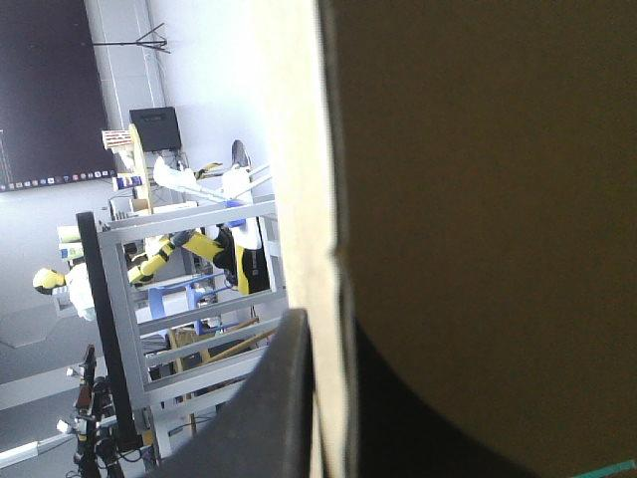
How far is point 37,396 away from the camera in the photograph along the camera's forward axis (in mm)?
3961

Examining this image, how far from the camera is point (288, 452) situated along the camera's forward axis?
0.063 metres

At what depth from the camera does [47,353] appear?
3.978m

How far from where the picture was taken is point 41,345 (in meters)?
3.957

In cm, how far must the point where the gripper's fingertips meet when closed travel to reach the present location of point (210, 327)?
312.4

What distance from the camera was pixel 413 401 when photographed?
0.250 feet

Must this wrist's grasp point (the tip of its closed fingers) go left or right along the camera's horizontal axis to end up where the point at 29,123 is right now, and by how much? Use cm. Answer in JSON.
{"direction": "left", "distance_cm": 218.3}

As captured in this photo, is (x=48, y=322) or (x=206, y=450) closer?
(x=206, y=450)

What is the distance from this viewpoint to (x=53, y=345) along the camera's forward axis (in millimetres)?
3992

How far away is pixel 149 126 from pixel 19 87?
38.29 inches

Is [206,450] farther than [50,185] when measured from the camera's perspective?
No

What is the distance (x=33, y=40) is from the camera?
379.3 centimetres

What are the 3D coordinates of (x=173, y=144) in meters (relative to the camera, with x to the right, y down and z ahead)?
(-1.149, -0.569, 4.026)

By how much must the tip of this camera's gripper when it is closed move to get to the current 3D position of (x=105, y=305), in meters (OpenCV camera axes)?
(-0.568, 0.214, 1.220)

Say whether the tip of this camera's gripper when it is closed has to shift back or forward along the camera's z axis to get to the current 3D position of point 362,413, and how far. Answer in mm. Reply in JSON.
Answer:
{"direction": "back", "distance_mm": 47}

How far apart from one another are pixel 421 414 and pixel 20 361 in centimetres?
462.1

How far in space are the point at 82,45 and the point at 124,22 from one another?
0.391 metres

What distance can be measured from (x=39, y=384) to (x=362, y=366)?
4650 mm

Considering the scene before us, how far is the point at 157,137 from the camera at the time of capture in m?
3.979

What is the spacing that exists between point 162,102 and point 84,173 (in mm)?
875

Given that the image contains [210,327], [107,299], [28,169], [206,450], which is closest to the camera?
[206,450]

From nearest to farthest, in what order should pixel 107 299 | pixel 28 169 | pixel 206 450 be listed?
1. pixel 206 450
2. pixel 107 299
3. pixel 28 169

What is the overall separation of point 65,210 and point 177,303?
1.289m

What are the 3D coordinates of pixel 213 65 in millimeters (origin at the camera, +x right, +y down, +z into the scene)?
(-661, -977, 3232)

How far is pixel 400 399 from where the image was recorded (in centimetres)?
7.6

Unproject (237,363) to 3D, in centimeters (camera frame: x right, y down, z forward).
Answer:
(-27.4, 53.1, 175.1)

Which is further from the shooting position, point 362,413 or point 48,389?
point 48,389
